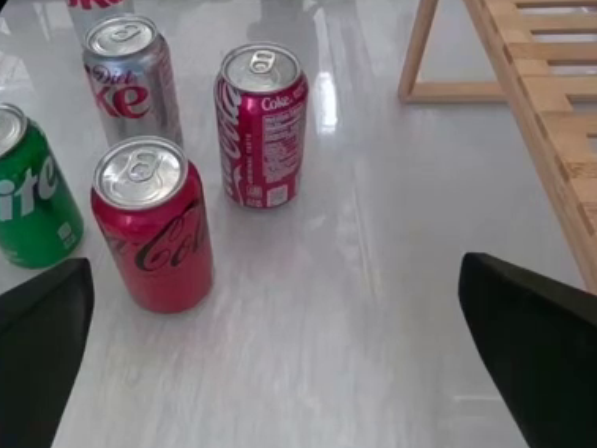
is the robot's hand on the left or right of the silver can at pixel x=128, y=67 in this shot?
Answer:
Right.
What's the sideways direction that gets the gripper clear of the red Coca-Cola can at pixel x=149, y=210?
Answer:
Right.
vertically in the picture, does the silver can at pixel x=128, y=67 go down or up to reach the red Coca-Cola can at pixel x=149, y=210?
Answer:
Down.
